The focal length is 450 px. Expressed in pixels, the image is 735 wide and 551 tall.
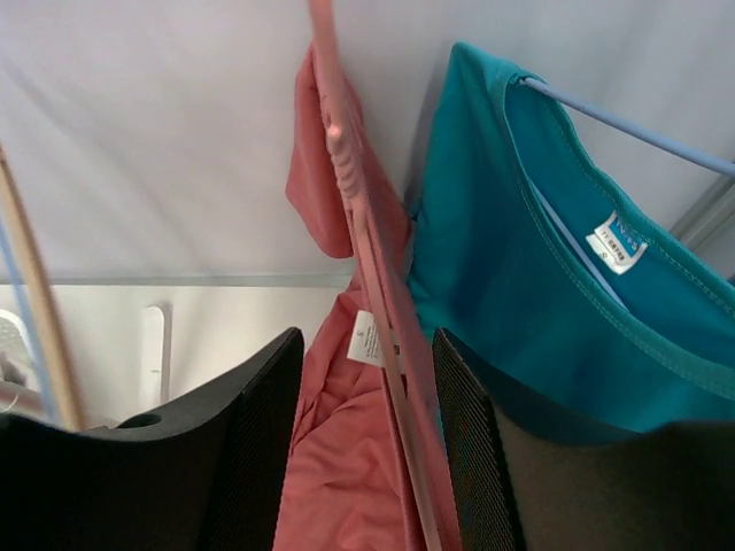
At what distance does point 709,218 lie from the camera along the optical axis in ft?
1.57

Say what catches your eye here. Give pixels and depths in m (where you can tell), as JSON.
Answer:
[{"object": "pink hanger", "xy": [356, 218]}, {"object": "red shirt", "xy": [333, 494], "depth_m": 0.488}]

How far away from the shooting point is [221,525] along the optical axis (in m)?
0.07

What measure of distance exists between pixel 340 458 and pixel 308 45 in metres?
0.42

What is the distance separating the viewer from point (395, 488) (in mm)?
478

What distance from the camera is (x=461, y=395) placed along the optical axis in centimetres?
10.1

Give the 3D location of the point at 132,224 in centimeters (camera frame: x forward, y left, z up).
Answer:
(54.4, 29.1, 6.3)

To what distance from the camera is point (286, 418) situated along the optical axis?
0.12 meters

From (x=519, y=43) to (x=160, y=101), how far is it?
0.30m

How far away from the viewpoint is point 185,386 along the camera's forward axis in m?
0.58

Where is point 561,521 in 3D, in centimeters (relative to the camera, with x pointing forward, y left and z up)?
(5.5, -2.4, -3.1)

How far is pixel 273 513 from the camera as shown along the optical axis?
103 millimetres

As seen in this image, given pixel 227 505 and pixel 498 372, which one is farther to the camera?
pixel 498 372

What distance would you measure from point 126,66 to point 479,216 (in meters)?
0.30

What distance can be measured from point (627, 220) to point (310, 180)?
0.911 ft

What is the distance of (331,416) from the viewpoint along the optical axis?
529mm

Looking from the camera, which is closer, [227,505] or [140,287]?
[227,505]

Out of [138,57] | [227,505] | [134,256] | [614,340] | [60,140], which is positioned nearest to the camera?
[227,505]
